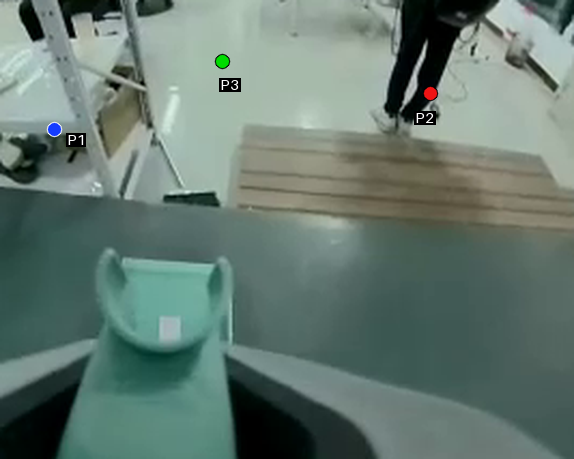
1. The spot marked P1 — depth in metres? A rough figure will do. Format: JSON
{"answer_m": 0.7}
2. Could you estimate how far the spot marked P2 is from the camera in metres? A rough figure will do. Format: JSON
{"answer_m": 1.7}
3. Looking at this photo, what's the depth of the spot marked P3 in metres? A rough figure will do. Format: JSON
{"answer_m": 2.2}
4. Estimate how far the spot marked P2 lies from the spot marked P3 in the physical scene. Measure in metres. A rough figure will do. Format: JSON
{"answer_m": 1.4}
